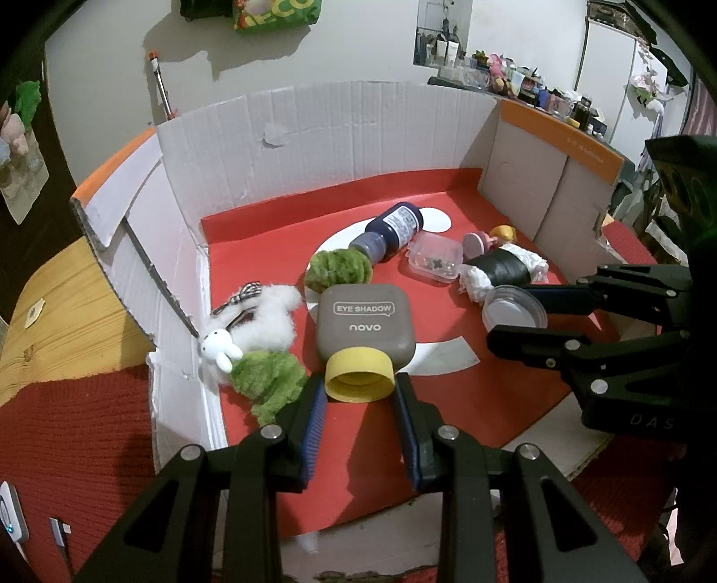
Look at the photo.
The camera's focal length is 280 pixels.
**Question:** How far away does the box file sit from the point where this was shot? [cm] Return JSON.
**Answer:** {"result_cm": null}

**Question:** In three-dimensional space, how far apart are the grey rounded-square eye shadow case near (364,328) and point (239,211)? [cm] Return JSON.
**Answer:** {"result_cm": 13}

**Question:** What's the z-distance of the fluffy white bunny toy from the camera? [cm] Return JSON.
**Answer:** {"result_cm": 12}

